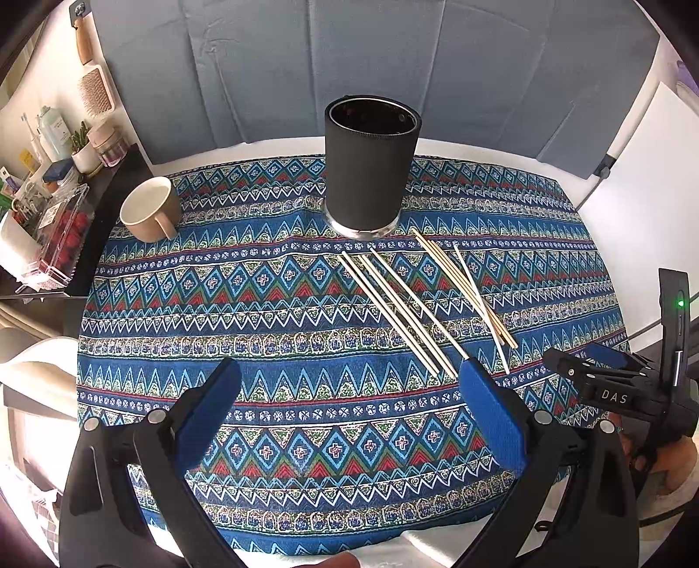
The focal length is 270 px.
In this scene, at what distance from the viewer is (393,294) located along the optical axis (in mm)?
330

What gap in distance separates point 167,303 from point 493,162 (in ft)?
2.170

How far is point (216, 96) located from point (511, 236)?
1.890ft

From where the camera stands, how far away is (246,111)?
396 millimetres

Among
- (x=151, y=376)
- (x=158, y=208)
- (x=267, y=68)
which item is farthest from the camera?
(x=267, y=68)

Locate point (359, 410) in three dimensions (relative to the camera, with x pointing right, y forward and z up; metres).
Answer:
(0.012, 0.269, -0.136)

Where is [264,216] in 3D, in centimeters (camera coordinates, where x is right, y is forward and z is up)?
(-12.5, 38.2, 10.3)

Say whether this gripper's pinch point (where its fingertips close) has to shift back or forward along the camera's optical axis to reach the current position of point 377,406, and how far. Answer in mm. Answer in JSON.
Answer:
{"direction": "forward", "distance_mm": 140}

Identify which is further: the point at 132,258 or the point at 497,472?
the point at 132,258

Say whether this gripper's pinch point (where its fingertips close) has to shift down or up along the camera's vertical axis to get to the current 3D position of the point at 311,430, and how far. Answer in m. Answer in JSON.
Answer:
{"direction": "down", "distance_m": 0.120}

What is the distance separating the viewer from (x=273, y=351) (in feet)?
0.953

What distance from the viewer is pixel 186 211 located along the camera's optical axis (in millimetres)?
381

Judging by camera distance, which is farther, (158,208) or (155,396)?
(158,208)

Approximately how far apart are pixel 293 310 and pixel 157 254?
0.247m

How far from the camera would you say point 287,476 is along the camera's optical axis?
8.98 inches

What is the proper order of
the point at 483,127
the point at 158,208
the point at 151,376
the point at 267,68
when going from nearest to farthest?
the point at 151,376 < the point at 158,208 < the point at 267,68 < the point at 483,127

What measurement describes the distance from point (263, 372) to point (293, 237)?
0.592 ft

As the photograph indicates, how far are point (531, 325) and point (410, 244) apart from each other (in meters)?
0.218

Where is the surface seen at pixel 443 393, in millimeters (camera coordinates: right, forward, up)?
(110, 279, -126)

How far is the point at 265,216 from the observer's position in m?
0.381

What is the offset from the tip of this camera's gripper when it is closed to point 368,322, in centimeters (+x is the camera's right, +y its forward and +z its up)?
(2.5, 18.6, -1.0)

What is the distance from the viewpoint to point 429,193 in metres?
0.419

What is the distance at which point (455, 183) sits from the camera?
1.442 ft

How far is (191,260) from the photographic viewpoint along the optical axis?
0.338 meters

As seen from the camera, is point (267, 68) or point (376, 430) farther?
point (267, 68)

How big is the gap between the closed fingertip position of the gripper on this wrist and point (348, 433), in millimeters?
176

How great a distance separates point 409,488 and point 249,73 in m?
0.629
